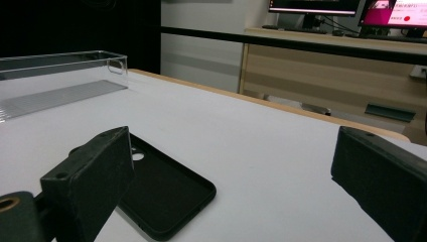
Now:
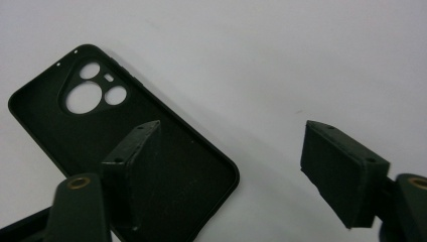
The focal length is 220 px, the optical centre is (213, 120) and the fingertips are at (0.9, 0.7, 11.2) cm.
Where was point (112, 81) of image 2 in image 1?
[135, 150]
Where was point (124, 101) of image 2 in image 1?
[142, 158]
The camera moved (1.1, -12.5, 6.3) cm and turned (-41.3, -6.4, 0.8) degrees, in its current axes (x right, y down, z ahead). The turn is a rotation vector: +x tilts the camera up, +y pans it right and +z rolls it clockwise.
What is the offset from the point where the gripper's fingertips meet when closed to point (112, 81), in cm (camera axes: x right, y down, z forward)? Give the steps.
Match in image 1: (135, 150)
Lens distortion: small
Without the rotation = (135, 150) rotated by (41.3, 6.4, -0.8) degrees = (150, -23)
Disparity in y = -23 - 81 = -104 px
Pixels from centre = -23 - 120 = -143 px
Depth = (focal length * move down - pixels from centre * move ahead) / disparity = (220 * (-12.5) - (-143) * 6.3) / (-104) = (-2750 - (-900.9)) / (-104) = -1849.1 / (-104) = 17.8 cm
Right of the camera = (x - centre x) * depth / focal length = (112 - 213) * 17.8 / 220 = -8.2 cm
Down from the camera = (y - centre y) * depth / focal length = (81 - 120) * 17.8 / 220 = -3.2 cm
From the fingertips = (right, down, depth) - fingertips = (-8.2, -3.2, 17.8) - (0.9, 0.7, 11.2) = (-9.1, -3.9, 6.6) cm
Is that point where the fingertips would close? no
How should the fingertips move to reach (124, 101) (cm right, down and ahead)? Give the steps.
Match in image 1: (142, 158)
Lens distortion: small
Without the rotation = (142, 158) rotated by (41.3, 6.4, -0.8) degrees = (160, -12)
Disparity in y = -12 - 101 = -113 px
Pixels from centre = -12 - 120 = -132 px
Depth = (focal length * move down - pixels from centre * move ahead) / disparity = (220 * (-12.5) - (-132) * 6.3) / (-113) = (-2750 - (-831.6)) / (-113) = -1918.4 / (-113) = 17.0 cm
Right of the camera = (x - centre x) * depth / focal length = (124 - 213) * 17.0 / 220 = -6.9 cm
Down from the camera = (y - centre y) * depth / focal length = (101 - 120) * 17.0 / 220 = -1.5 cm
From the fingertips = (right, down, depth) - fingertips = (-6.9, -1.5, 17.0) - (0.9, 0.7, 11.2) = (-7.8, -2.2, 5.8) cm
Is that point where the fingertips would close? no
